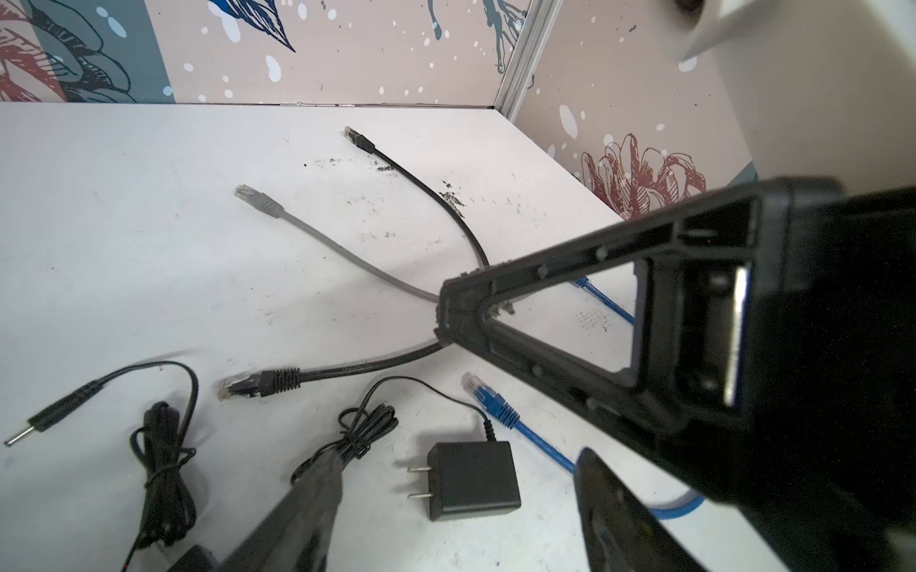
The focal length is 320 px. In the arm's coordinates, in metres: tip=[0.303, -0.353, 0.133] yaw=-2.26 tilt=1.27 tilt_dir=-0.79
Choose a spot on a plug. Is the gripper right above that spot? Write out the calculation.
Plug: pixel (469, 469)
Where the gripper would land: (384, 539)
Error right in the picture ≈ 0.043 m
Error up in the picture ≈ 0.030 m
Picture right, in the arm's axes = (cos(yaw), sin(yaw)) = (cos(-2.26), sin(-2.26)) = (-0.636, -0.772)
Picture up, in the arm's axes = (-sin(yaw), cos(yaw)) = (0.772, -0.636)
Move = error right * picture right + error up * picture up = 0.043 * (-0.636, -0.772) + 0.030 * (0.772, -0.636) = (-0.004, -0.052) m
Goal = tip + move = (0.303, -0.353) + (-0.004, -0.052) = (0.299, -0.405) m
Length of the move = sqrt((-0.004)^2 + (-0.052)^2) = 0.052 m
Lined up (within 0.02 m)? 0.052 >= 0.02, so no
